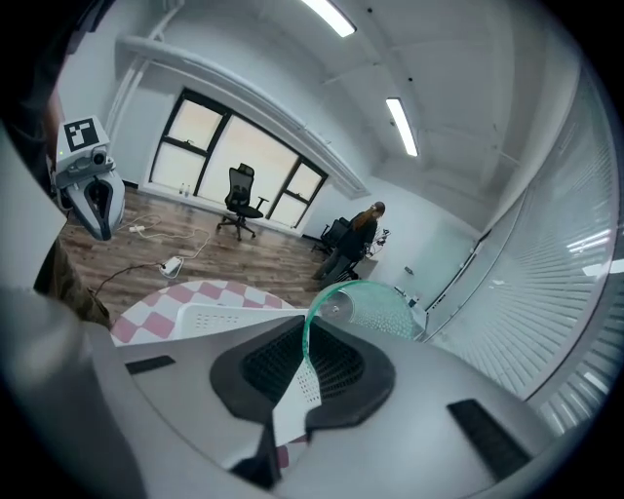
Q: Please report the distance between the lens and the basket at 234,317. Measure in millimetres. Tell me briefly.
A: The basket at 234,317 lies at roughly 283 millimetres from the camera.
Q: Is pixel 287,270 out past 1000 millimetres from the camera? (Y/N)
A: Y.
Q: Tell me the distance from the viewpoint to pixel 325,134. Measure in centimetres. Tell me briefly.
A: Along the camera's viewing axis, pixel 325,134 is 263.8 centimetres out.
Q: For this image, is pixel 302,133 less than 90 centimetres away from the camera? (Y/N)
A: N.
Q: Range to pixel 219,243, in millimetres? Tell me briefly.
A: The depth of pixel 219,243 is 1939 millimetres.
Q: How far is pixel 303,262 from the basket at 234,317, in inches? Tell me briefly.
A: The 3D distance between pixel 303,262 and the basket at 234,317 comes to 104.0 inches.
